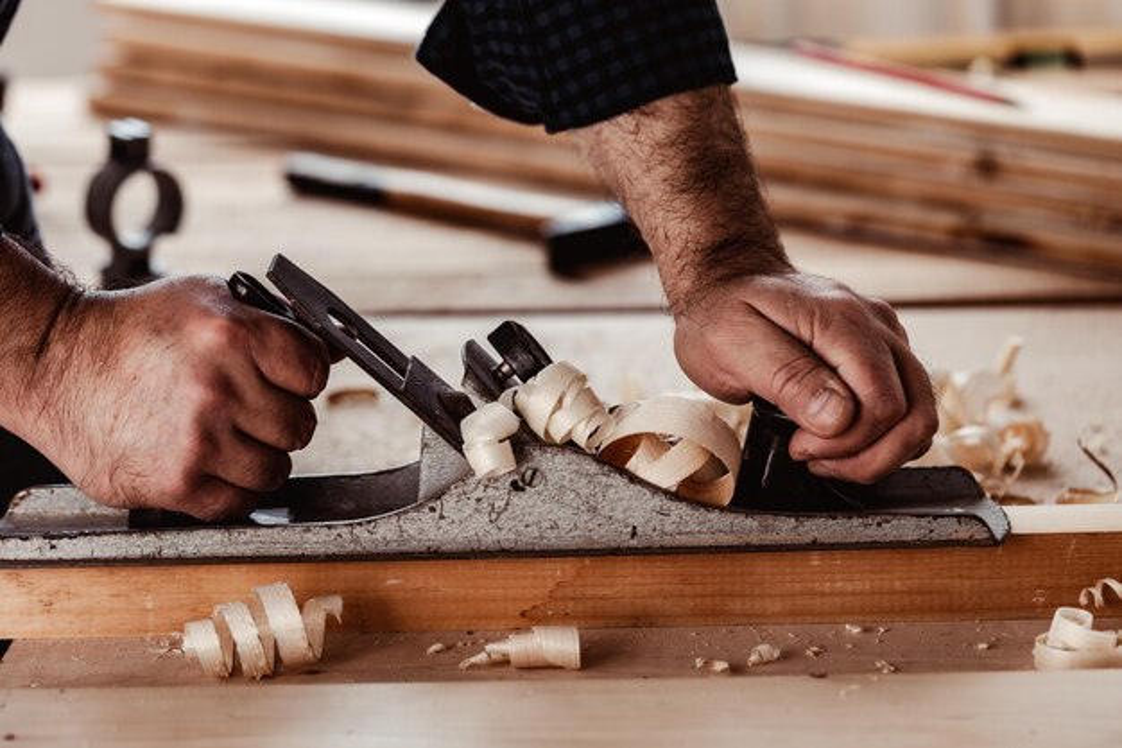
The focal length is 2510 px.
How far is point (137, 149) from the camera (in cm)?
162.9
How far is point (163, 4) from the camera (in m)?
2.20
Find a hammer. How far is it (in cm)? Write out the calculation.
Location: (479, 207)
Endpoints: (285, 167), (644, 246)
Size in the image = sqrt((644 - 285)^2 + (246 - 167)^2) = 368 px
Physical size ≈ 27.4 cm
Distance from the camera = focal length * physical size / size in the image = 2510 * 27.4 / 368 = 186.9 cm
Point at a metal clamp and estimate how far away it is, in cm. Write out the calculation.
Location: (106, 196)
Endpoints: (131, 119), (131, 284)
Size in the image = 284 - 119 = 165 px
Physical size ≈ 10.7 cm
Distance from the camera = focal length * physical size / size in the image = 2510 * 10.7 / 165 = 162.8 cm
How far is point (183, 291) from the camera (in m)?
1.08
